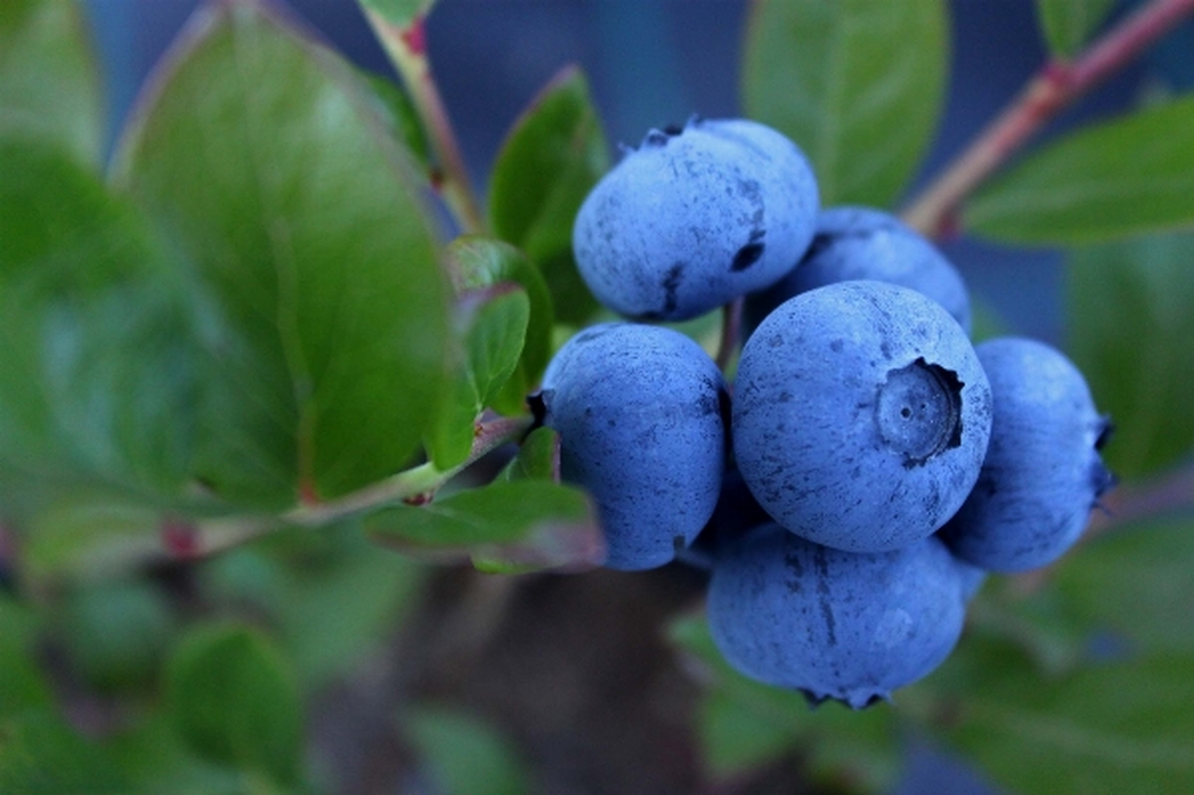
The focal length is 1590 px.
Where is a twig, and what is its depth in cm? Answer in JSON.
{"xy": [431, 114], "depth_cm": 11.0}
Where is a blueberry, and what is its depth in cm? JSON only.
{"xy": [860, 415], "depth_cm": 8.3}
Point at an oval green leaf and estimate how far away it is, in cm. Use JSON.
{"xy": [551, 184], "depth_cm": 11.0}
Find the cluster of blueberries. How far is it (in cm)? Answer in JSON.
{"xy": [810, 415], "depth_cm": 8.3}
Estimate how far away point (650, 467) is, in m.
0.085
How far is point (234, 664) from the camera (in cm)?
12.5
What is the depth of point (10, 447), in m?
0.080
